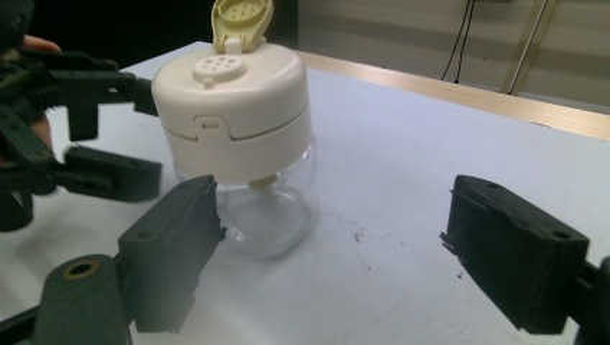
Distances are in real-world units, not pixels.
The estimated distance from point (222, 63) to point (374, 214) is 14.4 cm.
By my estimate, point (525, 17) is 110.8 cm from the camera.
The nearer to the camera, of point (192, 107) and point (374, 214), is point (192, 107).
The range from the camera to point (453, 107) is 33.7 cm.
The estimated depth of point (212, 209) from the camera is 9.2 cm.
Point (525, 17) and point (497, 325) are 133.1 cm apart.
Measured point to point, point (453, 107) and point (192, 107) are 29.5 cm apart.
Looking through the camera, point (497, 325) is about 16.1 cm away.
